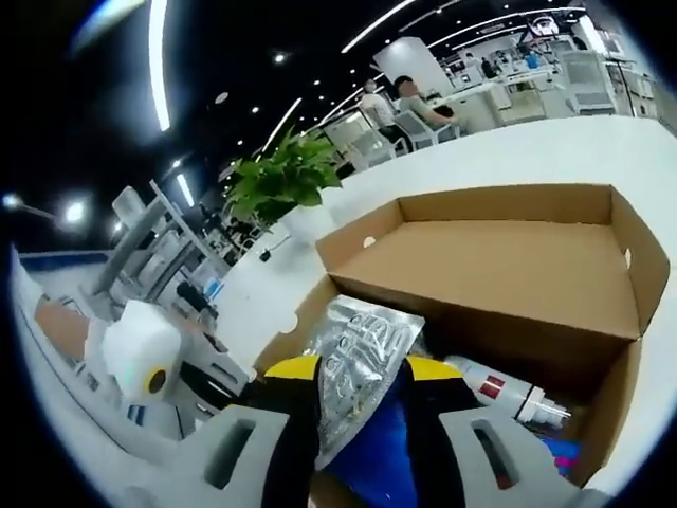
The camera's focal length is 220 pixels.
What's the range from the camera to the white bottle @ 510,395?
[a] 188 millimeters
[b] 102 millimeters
b
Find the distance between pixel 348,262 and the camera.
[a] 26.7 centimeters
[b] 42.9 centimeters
a
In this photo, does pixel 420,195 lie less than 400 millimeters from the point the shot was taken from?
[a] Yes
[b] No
a
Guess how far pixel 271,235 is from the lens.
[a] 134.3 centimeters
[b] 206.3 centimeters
a
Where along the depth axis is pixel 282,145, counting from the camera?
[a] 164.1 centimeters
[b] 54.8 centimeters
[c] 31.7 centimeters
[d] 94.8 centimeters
b
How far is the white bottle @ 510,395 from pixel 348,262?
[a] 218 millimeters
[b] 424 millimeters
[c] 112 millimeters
a
